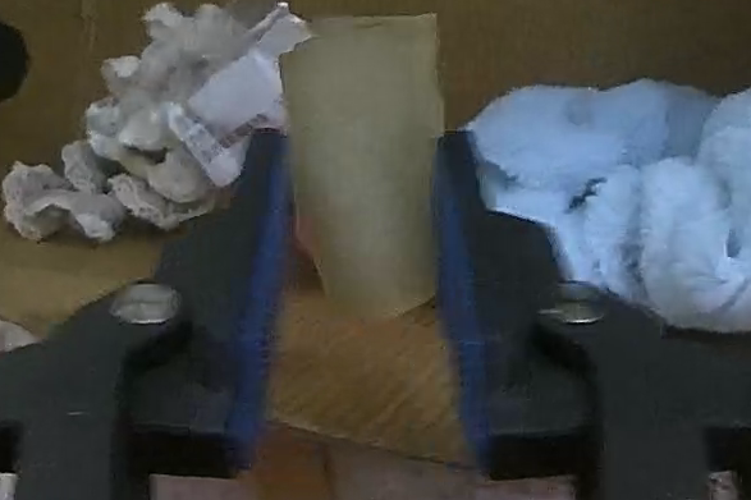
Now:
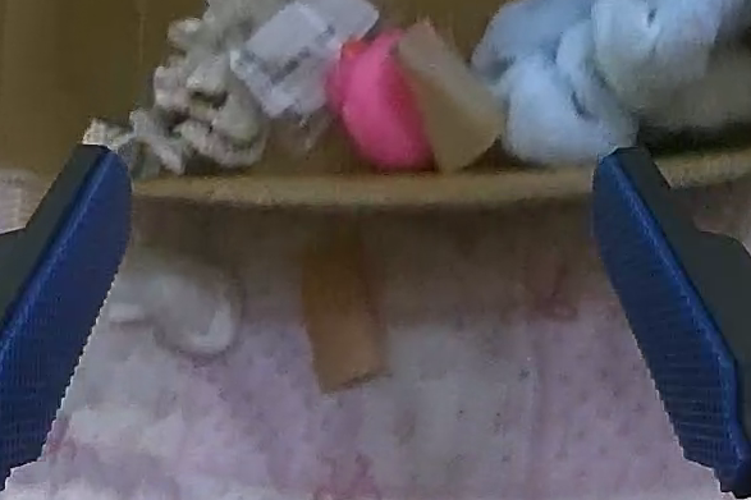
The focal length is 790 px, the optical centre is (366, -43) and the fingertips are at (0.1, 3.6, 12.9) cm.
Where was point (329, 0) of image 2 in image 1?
[294, 54]
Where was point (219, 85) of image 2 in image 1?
[156, 142]
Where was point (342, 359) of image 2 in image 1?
[281, 481]
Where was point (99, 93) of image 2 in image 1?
[30, 120]
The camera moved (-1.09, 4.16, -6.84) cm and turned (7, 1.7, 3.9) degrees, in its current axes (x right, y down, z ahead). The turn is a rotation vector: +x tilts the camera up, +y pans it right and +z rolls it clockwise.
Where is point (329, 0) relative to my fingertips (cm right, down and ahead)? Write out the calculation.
Same point in image 1: (294, 54)
Lens distortion: small
With the camera's turn undone = (294, 54) rotated by (-7, -1.7, -3.9) degrees = (279, 160)
Disparity in y = 160 - 0 = 160 px
Pixels from centre = 160 - (-43) = 203 px
Depth = (focal length * move down - pixels from centre * move ahead) / disparity = (790 * 4.16 - 203 * (-6.84)) / 160 = (3286.4 - (-1388.52)) / 160 = 4674.92 / 160 = 29.2 cm
Right of the camera = (x - centre x) * depth / focal length = (329 - 366) * 29.2 / 790 = -1.4 cm
Down from the camera = (y - centre y) * depth / focal length = (0 - (-43)) * 29.2 / 790 = 1.6 cm
Offset = (right, down, depth) - fingertips = (-1.4, 1.6, 29.2) - (0.1, 3.6, 12.9) = (-1.5, -2.0, 16.3) cm
If I closed now, would that point be between the fingertips? no
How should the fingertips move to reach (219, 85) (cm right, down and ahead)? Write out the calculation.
Same point in image 1: (156, 142)
Lens distortion: small
With the camera's turn undone = (156, 142) rotated by (-7, -1.7, -3.9) degrees = (139, 265)
Disparity in y = 265 - 85 = 180 px
Pixels from centre = 265 - (-43) = 308 px
Depth = (focal length * move down - pixels from centre * move ahead) / disparity = (790 * 4.16 - 308 * (-6.84)) / 180 = (3286.4 - (-2106.72)) / 180 = 5393.12 / 180 = 30.0 cm
Right of the camera: about -5.7 cm
Down from the camera: about 5.0 cm
Offset = (right, down, depth) - fingertips = (-5.7, 5.0, 30.0) - (0.1, 3.6, 12.9) = (-5.8, 1.4, 17.1) cm
If I closed now, would that point be between the fingertips? no
